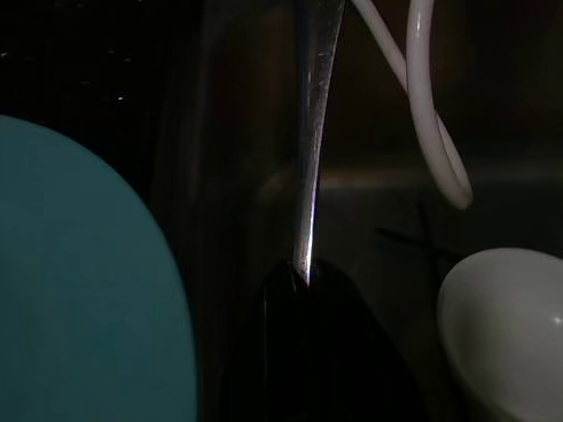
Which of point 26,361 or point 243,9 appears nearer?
point 26,361

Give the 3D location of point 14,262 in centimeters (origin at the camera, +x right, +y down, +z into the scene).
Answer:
(-7.9, 1.5, 13.3)

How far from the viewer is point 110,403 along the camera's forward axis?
0.111 m

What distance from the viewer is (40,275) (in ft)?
0.426

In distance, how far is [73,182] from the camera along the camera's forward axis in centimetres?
13.9

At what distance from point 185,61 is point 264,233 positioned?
181mm

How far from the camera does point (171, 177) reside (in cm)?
19.0

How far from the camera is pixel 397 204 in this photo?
41.9cm

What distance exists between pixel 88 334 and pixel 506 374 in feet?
1.025

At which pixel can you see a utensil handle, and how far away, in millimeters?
(319, 72), 104 millimeters

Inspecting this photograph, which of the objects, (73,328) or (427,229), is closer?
(73,328)

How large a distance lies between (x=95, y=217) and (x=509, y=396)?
1.030 ft

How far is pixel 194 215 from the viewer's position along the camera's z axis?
201mm

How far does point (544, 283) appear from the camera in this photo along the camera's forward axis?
0.358 meters

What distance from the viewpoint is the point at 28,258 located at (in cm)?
13.3

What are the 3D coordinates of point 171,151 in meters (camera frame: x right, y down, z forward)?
(-0.047, -0.025, 0.195)

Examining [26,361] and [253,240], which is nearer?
[26,361]

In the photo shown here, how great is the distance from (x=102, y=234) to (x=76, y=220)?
11 millimetres
